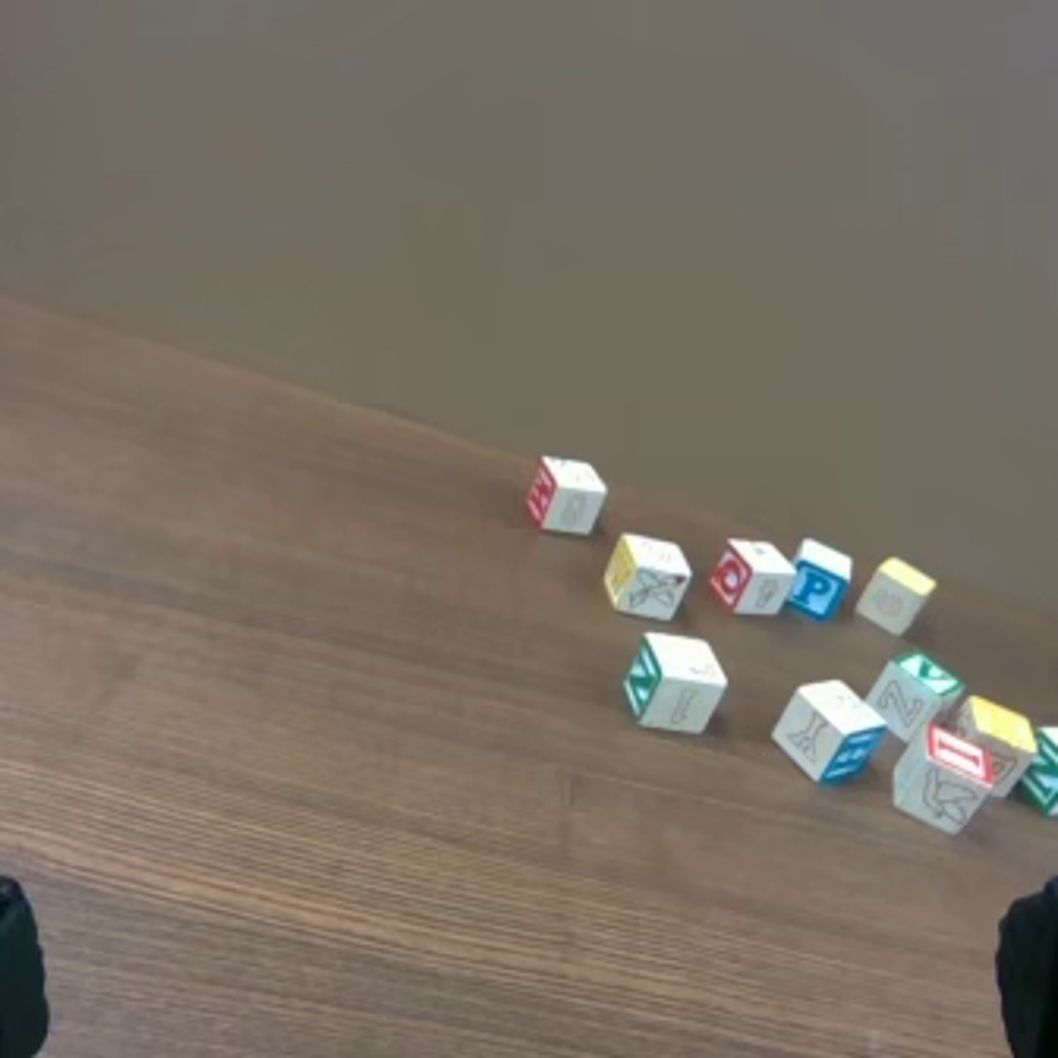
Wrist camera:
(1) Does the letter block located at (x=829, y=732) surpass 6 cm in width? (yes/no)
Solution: no
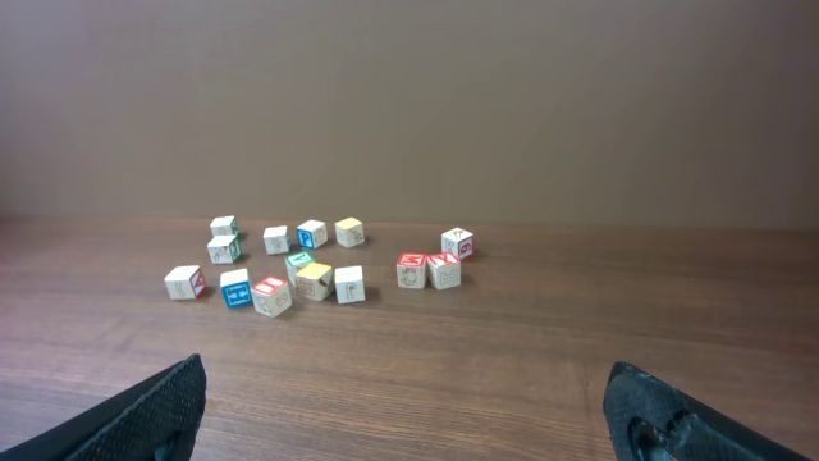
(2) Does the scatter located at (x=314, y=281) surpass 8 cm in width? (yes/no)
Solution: no
